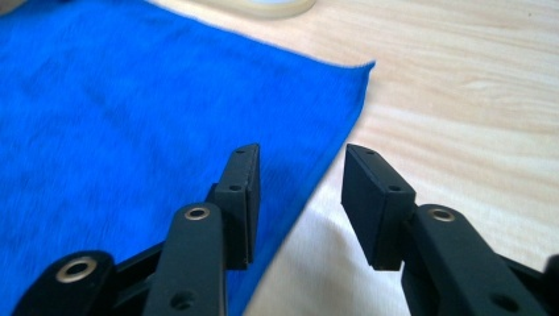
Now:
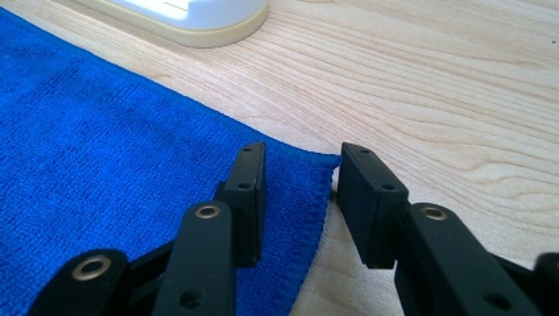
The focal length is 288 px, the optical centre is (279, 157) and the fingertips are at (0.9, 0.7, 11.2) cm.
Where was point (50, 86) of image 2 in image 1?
[173, 38]
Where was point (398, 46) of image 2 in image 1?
[412, 17]
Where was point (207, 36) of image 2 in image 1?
[276, 9]
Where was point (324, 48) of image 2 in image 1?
[358, 19]
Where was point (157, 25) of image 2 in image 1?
[239, 5]
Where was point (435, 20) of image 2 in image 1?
[439, 3]
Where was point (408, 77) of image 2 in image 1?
[418, 34]
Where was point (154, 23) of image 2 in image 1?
[237, 3]
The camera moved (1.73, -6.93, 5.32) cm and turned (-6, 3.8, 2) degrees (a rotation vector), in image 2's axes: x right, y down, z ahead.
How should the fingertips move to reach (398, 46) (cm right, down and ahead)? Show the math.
Same point in image 1: (412, 17)
Lens distortion: small
With the camera's turn undone = (412, 17) rotated by (6, -3.8, -2) degrees = (391, -22)
Parallax in y = -22 - 46 = -68 px
Pixels from centre = -22 - 157 = -179 px
Depth = (focal length * move down - pixels from centre * move ahead) / parallax = (288 * (-6.93) - (-179) * 5.32) / (-68) = (-1995.84 - (-952.28)) / (-68) = -1043.56 / (-68) = 15.3 cm
Right of the camera ≈ 6.5 cm
Down from the camera ≈ -6.0 cm
Offset = (right, down, depth) - fingertips = (6.5, -6.0, 15.3) - (0.9, 0.7, 11.2) = (5.6, -6.7, 4.1) cm
Between the fingers? no
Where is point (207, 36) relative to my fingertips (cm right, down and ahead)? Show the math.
Same point in image 1: (276, 9)
Lens distortion: small
With the camera's turn undone = (276, 9) rotated by (6, -3.8, -2) degrees = (250, -32)
Parallax in y = -32 - 36 = -68 px
Pixels from centre = -32 - 157 = -189 px
Depth = (focal length * move down - pixels from centre * move ahead) / parallax = (288 * (-6.93) - (-189) * 5.32) / (-68) = (-1995.84 - (-1005.48)) / (-68) = -990.36 / (-68) = 14.6 cm
Right of the camera = (x - centre x) * depth / focal length = (207 - 279) * 14.6 / 288 = -3.7 cm
Down from the camera = (y - centre y) * depth / focal length = (36 - 157) * 14.6 / 288 = -6.1 cm
Offset = (right, down, depth) - fingertips = (-3.7, -6.1, 14.6) - (0.9, 0.7, 11.2) = (-4.6, -6.8, 3.4) cm
Between the fingers? no
